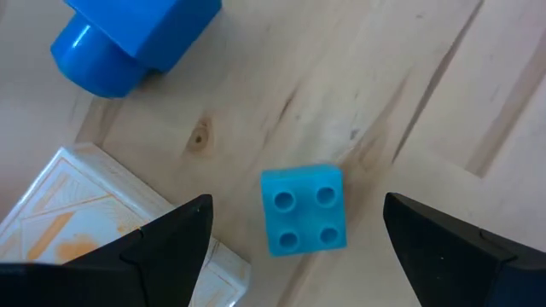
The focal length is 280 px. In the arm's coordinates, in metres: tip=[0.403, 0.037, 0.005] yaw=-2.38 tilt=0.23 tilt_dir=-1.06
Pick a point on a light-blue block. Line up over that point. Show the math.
Light-blue block: at (303, 210)
Going straight down, the gripper lands at: (300, 204)
Offset right in the picture: about 0.001 m
Offset up in the picture: about -0.002 m
Picture right, in the arm's axes = (cos(yaw), sin(yaw)) = (cos(-2.38), sin(-2.38)) = (-0.724, -0.690)
Picture up, in the arm's axes = (-sin(yaw), cos(yaw)) = (0.690, -0.724)
Move = offset right * picture right + offset up * picture up = 0.001 * (-0.724, -0.690) + (-0.002) * (0.690, -0.724) = (-0.002, 0.001) m
Target = tip + move = (0.403, 0.037) + (-0.002, 0.001) = (0.401, 0.038) m
Length of the move = sqrt((-0.002)^2 + 0.001^2) = 0.002 m
Lined up to begin with (within 0.02 m)? 0.002 < 0.02, so yes
